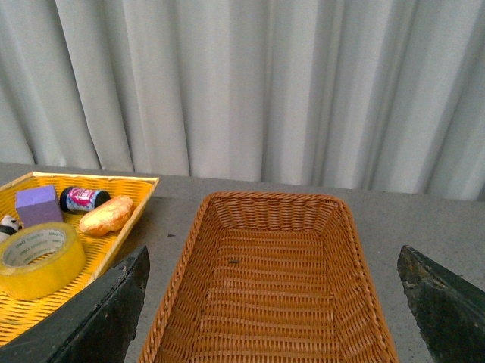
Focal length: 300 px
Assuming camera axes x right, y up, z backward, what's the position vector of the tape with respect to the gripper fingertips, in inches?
-11.6, -4.1, -11.5
